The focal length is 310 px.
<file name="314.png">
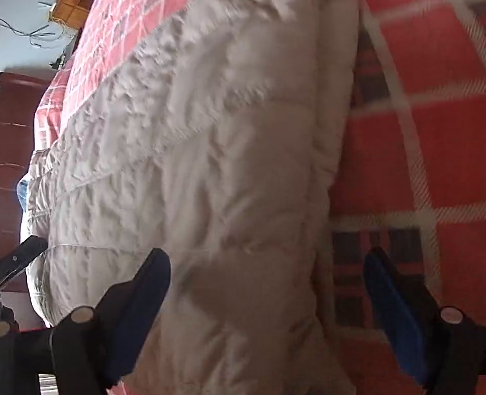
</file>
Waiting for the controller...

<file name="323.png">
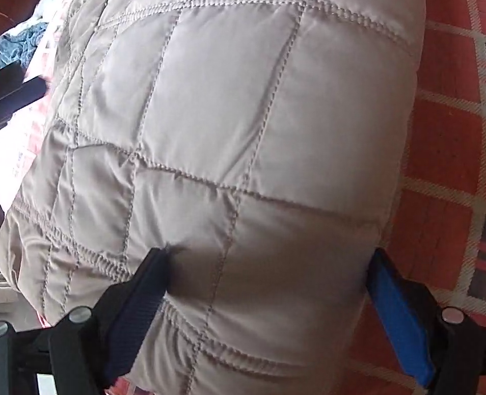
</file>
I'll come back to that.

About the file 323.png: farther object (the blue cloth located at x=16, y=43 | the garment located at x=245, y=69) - The blue cloth.
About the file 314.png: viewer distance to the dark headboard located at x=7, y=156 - 2149 mm.
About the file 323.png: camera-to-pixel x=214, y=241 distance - 143 mm.
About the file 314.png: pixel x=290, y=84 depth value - 114 mm.
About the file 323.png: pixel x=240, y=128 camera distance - 144 mm.
